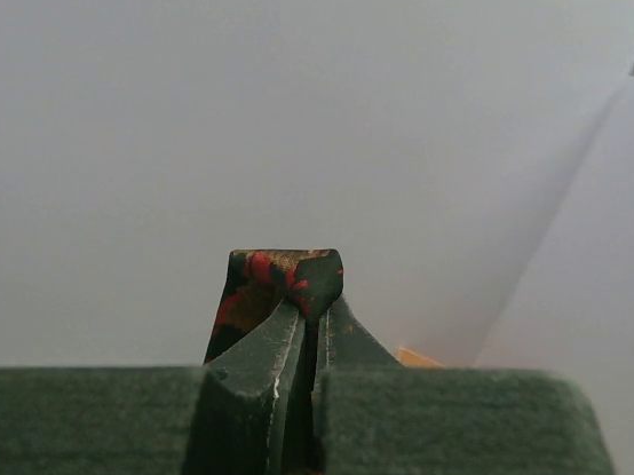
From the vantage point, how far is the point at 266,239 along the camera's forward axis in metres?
0.683

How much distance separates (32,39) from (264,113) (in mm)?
257

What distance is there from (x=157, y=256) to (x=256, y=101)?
0.250 metres

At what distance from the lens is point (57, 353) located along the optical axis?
25.13 inches

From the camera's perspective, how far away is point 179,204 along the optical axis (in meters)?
0.602

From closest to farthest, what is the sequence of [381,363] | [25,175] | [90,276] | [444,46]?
[381,363] → [25,175] → [90,276] → [444,46]

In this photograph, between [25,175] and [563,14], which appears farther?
[563,14]

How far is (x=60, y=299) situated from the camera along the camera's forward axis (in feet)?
1.977

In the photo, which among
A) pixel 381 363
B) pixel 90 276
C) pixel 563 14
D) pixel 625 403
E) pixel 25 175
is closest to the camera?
pixel 381 363

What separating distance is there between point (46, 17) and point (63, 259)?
28.0 cm

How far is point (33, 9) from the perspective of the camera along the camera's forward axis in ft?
1.447

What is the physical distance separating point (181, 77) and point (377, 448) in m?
0.559

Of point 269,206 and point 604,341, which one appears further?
point 604,341

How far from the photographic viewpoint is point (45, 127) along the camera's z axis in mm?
496

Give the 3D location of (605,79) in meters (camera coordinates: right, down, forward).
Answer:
(0.560, -0.306, 0.830)

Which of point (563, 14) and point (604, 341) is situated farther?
point (604, 341)

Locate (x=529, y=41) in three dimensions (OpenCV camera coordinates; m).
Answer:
(0.351, -0.323, 0.715)

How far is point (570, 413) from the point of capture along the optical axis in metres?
0.031

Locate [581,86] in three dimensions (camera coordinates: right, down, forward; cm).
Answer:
(50.1, -28.6, 81.4)

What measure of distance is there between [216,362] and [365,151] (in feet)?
2.058

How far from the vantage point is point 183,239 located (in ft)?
2.061

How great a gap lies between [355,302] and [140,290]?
37.5cm

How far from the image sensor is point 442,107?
704 millimetres
